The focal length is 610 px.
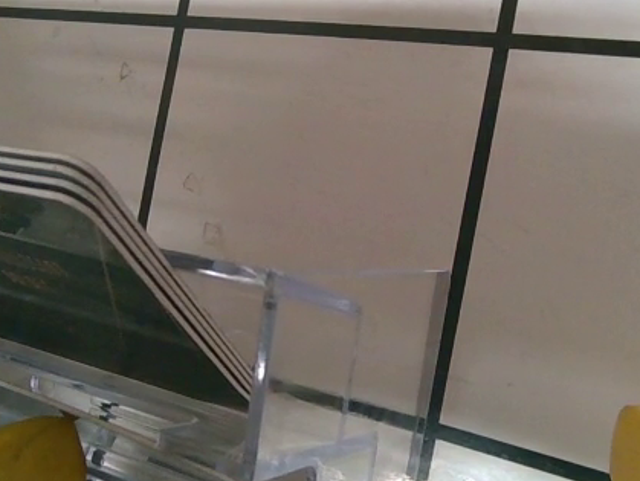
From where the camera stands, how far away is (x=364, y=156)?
163 millimetres

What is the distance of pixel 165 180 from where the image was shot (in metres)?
0.19

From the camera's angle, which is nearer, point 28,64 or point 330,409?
point 330,409

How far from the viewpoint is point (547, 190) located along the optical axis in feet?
0.47

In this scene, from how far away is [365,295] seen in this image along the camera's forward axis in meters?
0.16

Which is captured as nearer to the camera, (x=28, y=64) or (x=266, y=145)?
(x=266, y=145)

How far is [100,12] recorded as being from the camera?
201mm

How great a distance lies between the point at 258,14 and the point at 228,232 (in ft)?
0.21

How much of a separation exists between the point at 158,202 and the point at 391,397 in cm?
9.2

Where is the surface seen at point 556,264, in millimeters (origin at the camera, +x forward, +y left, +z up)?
(143, -57, -6)

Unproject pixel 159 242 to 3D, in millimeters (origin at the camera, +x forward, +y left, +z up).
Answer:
(188, 50, 0)

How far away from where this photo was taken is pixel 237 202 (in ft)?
0.58

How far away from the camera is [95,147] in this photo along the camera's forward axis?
0.20m

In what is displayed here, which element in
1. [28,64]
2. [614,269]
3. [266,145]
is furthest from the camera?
[28,64]

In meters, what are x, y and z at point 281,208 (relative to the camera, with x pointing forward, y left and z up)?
(0.171, 0.011, 0.009)

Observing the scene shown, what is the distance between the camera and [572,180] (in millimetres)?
142

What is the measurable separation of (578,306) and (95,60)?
0.17m

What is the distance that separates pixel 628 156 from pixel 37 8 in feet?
0.65

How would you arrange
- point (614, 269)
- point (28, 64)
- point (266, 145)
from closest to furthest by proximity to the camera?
1. point (614, 269)
2. point (266, 145)
3. point (28, 64)

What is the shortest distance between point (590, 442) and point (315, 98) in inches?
4.38

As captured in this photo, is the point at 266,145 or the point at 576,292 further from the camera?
the point at 266,145

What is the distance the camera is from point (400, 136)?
0.16 metres

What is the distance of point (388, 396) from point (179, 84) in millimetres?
112
